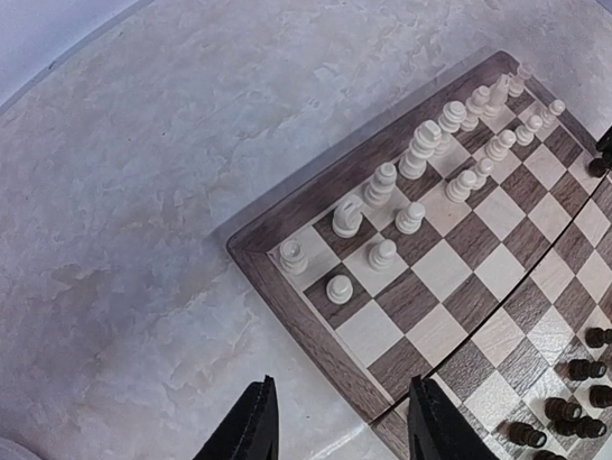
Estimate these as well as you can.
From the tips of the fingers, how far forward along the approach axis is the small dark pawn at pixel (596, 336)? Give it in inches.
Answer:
3.8
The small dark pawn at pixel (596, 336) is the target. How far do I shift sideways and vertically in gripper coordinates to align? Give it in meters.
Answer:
right: 0.178; down: 0.094
